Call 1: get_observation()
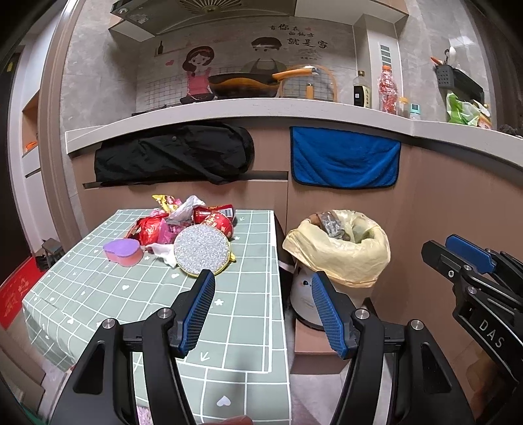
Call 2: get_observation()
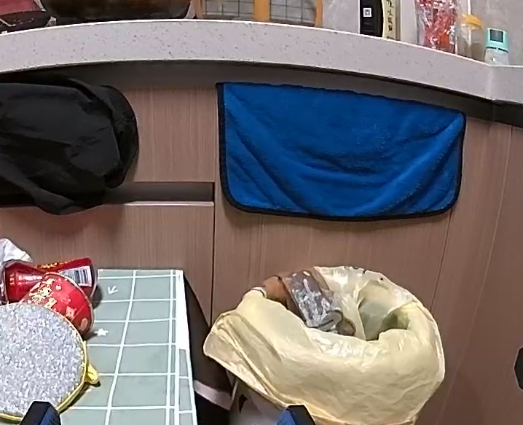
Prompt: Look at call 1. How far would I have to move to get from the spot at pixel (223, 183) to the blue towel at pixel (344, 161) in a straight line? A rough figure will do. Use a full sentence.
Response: The spot at pixel (223, 183) and the blue towel at pixel (344, 161) sit about 36 cm from each other.

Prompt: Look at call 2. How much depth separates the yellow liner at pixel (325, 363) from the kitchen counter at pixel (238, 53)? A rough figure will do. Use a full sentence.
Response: Relative to the yellow liner at pixel (325, 363), the kitchen counter at pixel (238, 53) is further back by 12 cm.

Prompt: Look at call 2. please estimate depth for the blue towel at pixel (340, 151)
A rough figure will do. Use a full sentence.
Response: The camera's distance to the blue towel at pixel (340, 151) comes out to 59 cm.

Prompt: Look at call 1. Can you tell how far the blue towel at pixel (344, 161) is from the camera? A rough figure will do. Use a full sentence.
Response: The depth of the blue towel at pixel (344, 161) is 53 cm.

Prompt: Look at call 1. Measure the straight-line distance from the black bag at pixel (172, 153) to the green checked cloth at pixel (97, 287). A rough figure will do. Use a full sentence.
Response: From the black bag at pixel (172, 153) to the green checked cloth at pixel (97, 287) it is 42 cm.

